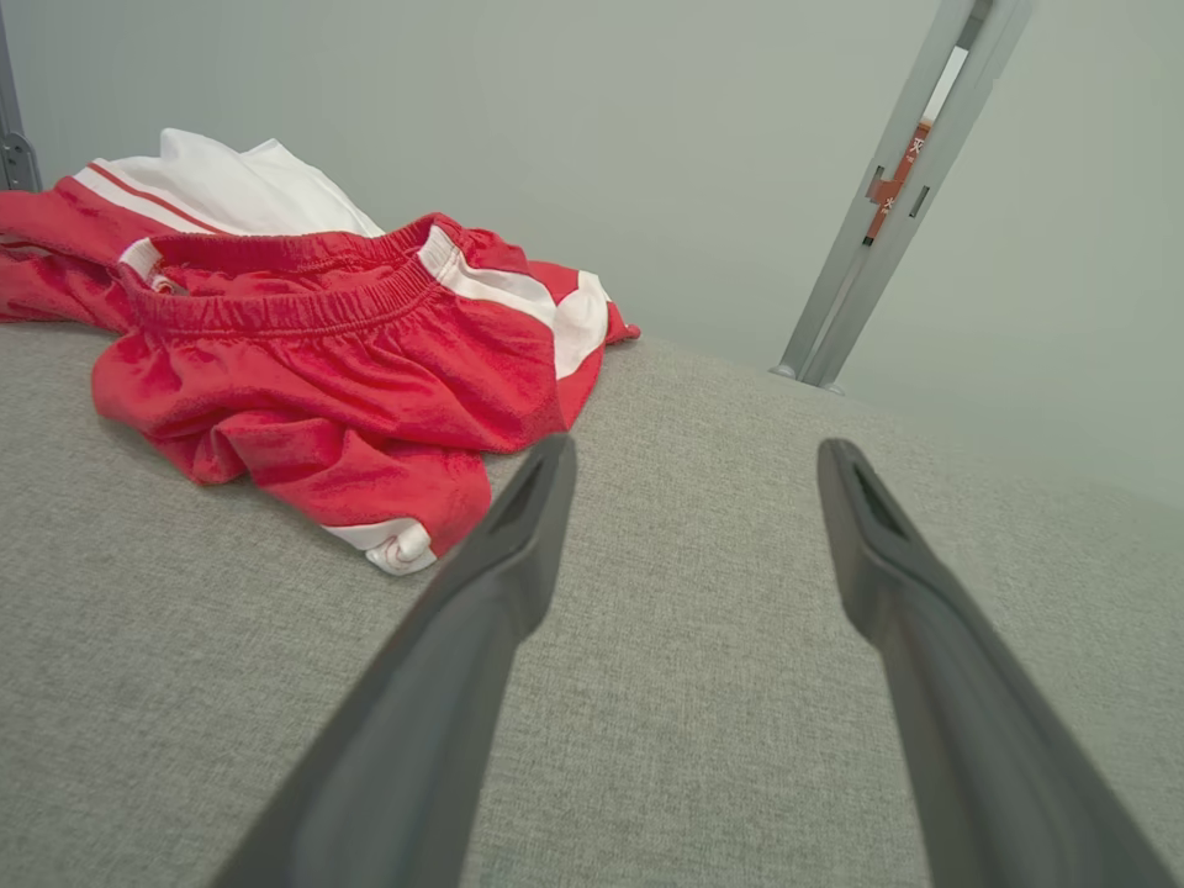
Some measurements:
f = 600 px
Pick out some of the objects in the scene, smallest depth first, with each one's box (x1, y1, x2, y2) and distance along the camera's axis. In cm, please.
- metal frame post: [798, 0, 1031, 387], 58.6 cm
- metal frame post: [772, 0, 974, 379], 70.2 cm

